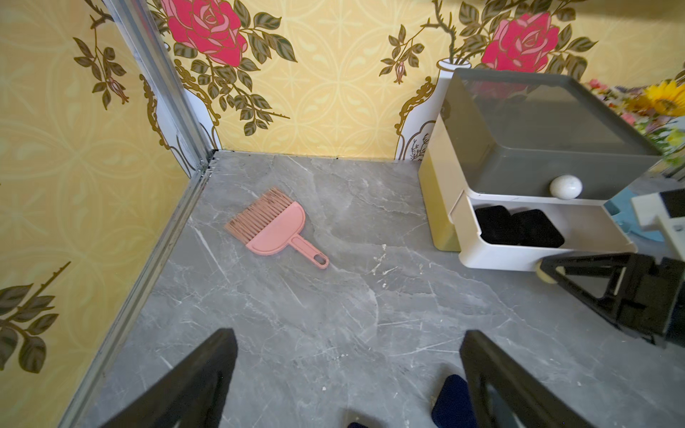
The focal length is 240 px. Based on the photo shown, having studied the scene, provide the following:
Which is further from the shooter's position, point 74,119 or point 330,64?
point 330,64

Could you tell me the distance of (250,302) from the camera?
371 millimetres

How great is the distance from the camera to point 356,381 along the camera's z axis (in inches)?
12.41

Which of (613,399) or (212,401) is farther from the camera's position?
(613,399)

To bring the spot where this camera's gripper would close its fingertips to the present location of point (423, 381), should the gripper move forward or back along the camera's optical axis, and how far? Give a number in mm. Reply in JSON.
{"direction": "forward", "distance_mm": 222}

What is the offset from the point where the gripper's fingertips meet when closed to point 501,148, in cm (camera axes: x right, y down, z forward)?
(18.3, -11.5, 18.3)

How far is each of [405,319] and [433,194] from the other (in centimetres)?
21.8

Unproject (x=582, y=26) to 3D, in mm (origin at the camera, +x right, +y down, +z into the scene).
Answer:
(411, -292, 411)

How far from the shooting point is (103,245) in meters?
0.357

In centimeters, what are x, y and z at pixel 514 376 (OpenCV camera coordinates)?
(4.9, 4.6, 6.9)

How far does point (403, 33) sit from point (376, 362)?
0.497m

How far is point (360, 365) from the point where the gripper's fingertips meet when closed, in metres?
0.277

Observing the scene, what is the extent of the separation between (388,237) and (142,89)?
50.4cm

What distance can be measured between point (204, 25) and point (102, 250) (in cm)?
37.4

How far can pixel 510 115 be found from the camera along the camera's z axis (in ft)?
1.083

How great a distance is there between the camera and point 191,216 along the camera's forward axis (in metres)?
0.463

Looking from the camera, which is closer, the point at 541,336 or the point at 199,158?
the point at 541,336

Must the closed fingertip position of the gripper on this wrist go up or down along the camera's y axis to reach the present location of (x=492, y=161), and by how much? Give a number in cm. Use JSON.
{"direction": "up", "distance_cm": 10.3}

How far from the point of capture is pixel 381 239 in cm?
44.9

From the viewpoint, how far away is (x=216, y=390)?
0.082 m

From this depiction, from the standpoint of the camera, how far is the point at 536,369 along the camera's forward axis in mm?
332

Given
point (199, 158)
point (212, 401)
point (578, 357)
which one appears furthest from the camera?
point (199, 158)

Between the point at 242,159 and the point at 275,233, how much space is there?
22.4 cm

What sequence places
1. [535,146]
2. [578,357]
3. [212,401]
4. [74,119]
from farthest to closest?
[578,357]
[74,119]
[535,146]
[212,401]

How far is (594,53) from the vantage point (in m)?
0.441

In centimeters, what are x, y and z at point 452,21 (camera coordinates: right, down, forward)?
(18.3, -29.7, 40.6)

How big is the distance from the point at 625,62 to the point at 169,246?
91.0 centimetres
